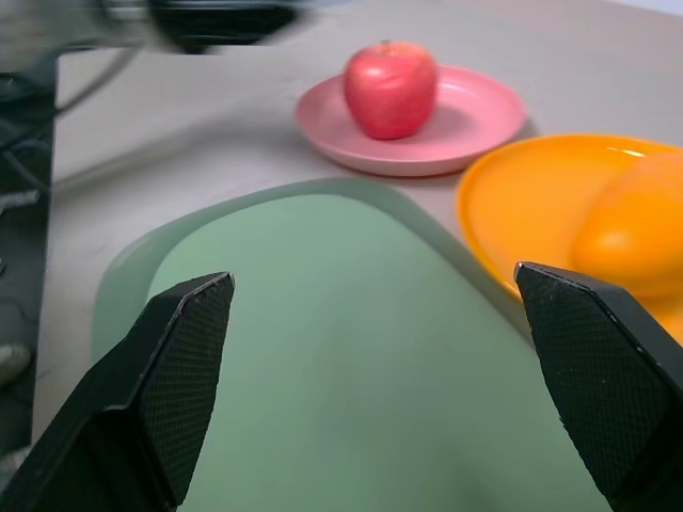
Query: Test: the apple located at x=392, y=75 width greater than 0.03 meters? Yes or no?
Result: Yes
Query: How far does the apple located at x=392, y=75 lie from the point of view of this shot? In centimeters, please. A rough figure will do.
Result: Roughly 32 centimeters
